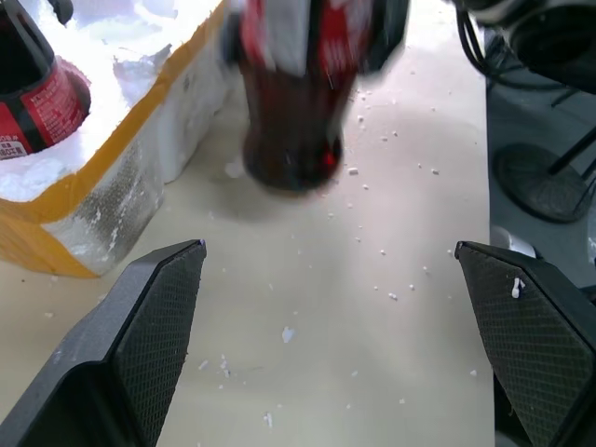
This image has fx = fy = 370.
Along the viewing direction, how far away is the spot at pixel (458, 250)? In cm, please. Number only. 10.5
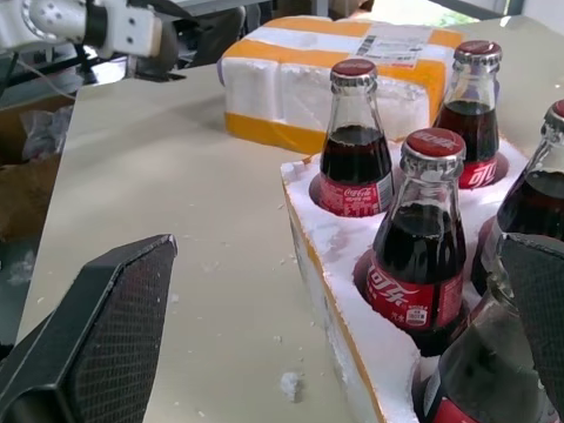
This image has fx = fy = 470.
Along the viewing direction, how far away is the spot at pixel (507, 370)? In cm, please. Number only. 16.5
